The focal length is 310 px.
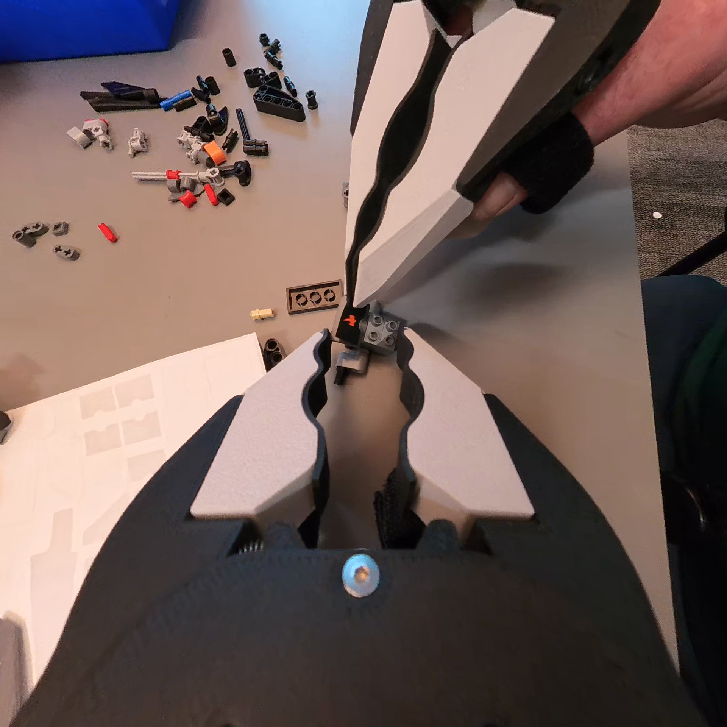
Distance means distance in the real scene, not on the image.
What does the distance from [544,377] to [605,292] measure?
0.060 metres

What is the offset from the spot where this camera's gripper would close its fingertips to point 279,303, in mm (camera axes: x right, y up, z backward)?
(-49, 19, -24)

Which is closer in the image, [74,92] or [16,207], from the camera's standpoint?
[16,207]

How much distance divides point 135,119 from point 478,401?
0.314m

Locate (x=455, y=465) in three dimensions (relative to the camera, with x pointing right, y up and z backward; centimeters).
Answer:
(2.2, -2.4, -7.2)

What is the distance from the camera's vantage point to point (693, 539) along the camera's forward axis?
0.134 m

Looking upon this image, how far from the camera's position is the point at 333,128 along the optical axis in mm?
212

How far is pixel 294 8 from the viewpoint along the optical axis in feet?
0.829

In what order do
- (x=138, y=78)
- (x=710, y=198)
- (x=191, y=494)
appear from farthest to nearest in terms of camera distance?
(x=710, y=198) → (x=138, y=78) → (x=191, y=494)

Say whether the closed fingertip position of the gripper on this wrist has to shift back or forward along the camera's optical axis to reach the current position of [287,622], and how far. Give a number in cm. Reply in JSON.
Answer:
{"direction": "back", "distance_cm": 10.8}

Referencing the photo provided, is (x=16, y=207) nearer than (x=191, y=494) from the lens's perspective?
No

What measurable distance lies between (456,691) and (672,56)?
0.511 ft

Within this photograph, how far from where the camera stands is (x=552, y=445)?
0.472 feet

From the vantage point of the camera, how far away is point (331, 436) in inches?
6.00

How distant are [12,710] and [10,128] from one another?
1.196 feet

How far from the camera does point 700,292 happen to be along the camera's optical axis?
28.8 cm

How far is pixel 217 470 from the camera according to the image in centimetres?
7.0

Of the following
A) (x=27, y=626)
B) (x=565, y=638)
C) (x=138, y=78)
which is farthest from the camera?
(x=138, y=78)

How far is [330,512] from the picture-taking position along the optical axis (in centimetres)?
14.2

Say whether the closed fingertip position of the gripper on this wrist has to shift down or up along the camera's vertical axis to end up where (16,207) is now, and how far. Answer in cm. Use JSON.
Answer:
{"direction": "up", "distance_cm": 9.3}

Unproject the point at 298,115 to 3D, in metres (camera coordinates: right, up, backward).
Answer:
(-0.045, 0.172, -0.211)

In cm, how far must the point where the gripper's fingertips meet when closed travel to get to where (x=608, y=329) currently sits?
12.7

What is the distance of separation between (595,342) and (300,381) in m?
0.151

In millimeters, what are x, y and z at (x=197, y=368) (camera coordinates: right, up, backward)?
(-81, -3, -148)

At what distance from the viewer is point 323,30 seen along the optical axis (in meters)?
0.242

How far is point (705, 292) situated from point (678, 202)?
114.0 centimetres
